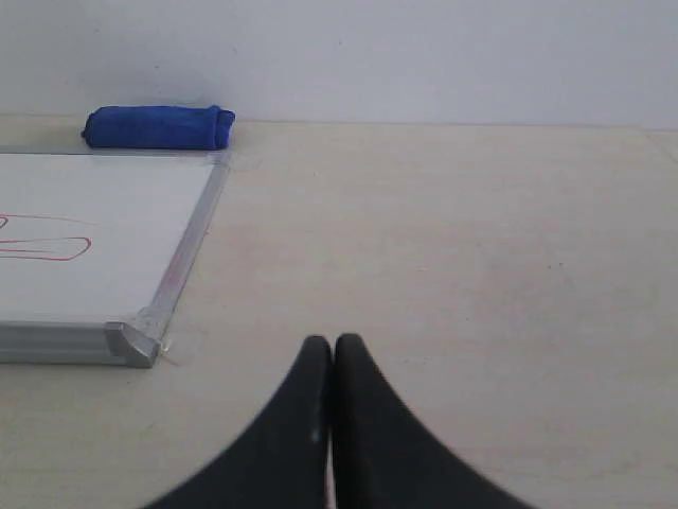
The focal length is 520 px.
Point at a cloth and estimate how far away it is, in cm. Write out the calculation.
Position in the image: (160, 126)
Endpoints: (84, 127), (231, 127)
Apparent span = 231 - 84 = 147 px
Actual span ≈ 16.0 cm
Distance = focal length × actual span / apparent span = 520 × 16.0 / 147 = 56.6 cm
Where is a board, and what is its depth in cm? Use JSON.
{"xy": [96, 244], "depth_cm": 44.1}
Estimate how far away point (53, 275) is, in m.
0.407
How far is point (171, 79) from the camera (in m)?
0.637
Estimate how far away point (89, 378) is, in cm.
33.2
